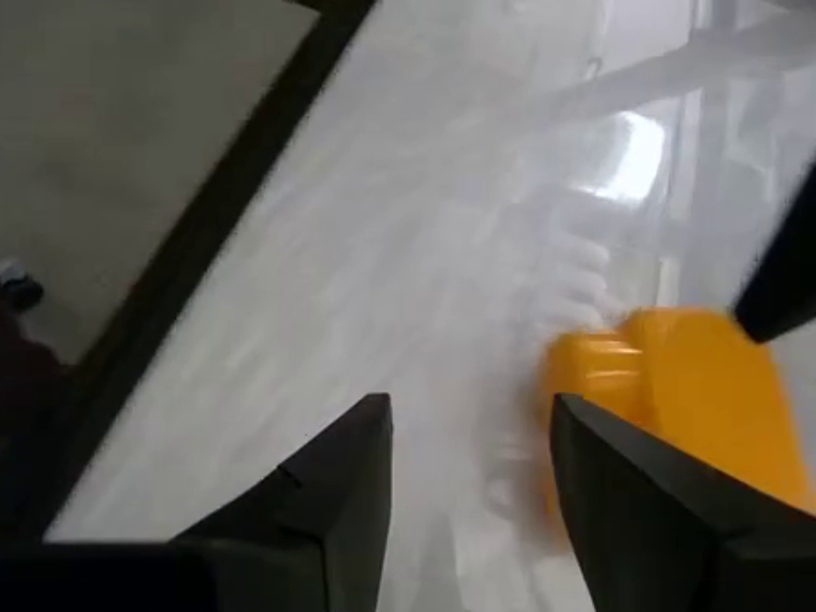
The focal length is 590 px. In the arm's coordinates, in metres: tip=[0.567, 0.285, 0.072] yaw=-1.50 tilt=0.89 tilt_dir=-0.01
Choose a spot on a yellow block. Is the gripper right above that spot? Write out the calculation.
Yellow block: pixel (700, 409)
Where the gripper would land: (432, 498)
Gap right in the picture ≈ 0.060 m
Gap up in the picture ≈ 0.016 m
Picture right, in the arm's axes = (cos(yaw), sin(yaw)) = (cos(-1.50), sin(-1.50)) = (0.071, -0.997)
Picture up, in the arm's axes = (-sin(yaw), cos(yaw)) = (0.997, 0.071)
Move = gap right × picture right + gap up × picture up = 0.060 × (0.071, -0.997) + 0.016 × (0.997, 0.071) = (0.020, -0.059) m
Target = tip + move = (0.567, 0.285) + (0.020, -0.059) = (0.587, 0.226) m
Length of the move = √(0.020² + (-0.059)²) = 0.062 m
Lined up (within 0.02 m)? 0.062 ≥ 0.02, so no
